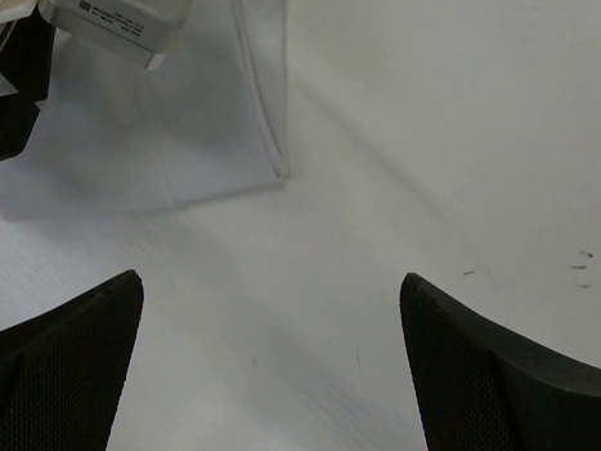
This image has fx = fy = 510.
left/right distance from the fingertips to the cloth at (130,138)
(1) left 10.2 cm
(2) right 10.2 cm
1
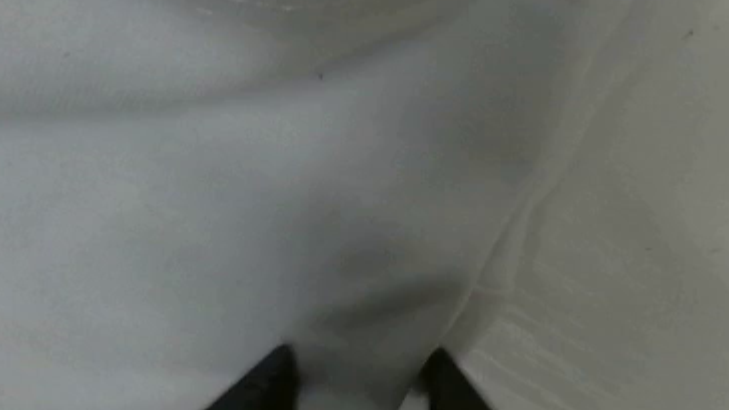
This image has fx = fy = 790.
left/right distance from the fingertips to the cloth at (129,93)
(1) left 3.9 cm
(2) right 3.9 cm
1
